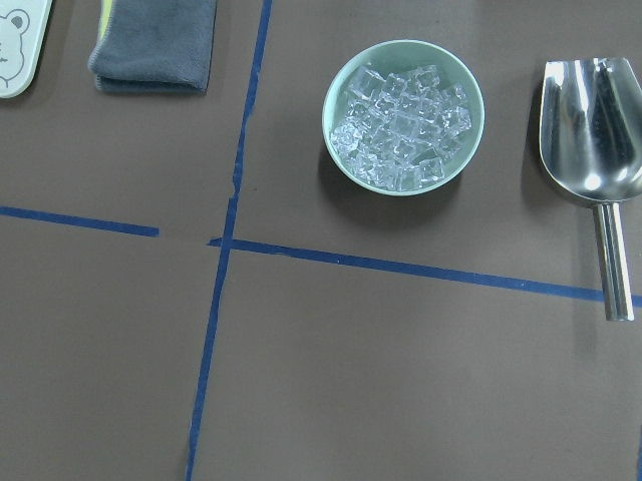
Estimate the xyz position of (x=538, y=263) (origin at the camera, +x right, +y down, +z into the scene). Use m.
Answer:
(0.196, 0.022, 0.422)

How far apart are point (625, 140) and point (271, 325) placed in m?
0.355

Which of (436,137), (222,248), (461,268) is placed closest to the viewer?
(436,137)

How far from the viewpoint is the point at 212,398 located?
0.450m

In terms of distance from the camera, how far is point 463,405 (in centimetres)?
42.0

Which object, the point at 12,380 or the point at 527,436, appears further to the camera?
the point at 12,380

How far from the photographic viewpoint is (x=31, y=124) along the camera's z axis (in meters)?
0.500

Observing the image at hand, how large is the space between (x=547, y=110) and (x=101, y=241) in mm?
446

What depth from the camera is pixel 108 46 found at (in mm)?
474

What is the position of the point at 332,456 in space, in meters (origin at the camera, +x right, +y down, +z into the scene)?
(0.010, 0.203, 0.431)

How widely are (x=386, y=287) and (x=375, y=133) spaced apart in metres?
0.142

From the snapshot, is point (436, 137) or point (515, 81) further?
point (515, 81)

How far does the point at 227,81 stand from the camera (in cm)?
47.6

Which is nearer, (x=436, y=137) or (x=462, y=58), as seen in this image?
(x=436, y=137)

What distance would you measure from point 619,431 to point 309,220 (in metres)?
0.333

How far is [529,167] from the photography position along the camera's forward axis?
0.430m

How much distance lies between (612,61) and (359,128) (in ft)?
0.761

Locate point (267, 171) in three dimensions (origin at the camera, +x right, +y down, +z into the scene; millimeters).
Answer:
(-55, -67, 462)

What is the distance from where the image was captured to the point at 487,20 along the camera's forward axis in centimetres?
44.7

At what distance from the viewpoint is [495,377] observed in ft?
1.374

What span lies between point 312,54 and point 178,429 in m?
0.394

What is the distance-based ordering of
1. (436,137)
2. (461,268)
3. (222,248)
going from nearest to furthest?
(436,137) < (461,268) < (222,248)

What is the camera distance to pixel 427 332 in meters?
0.430
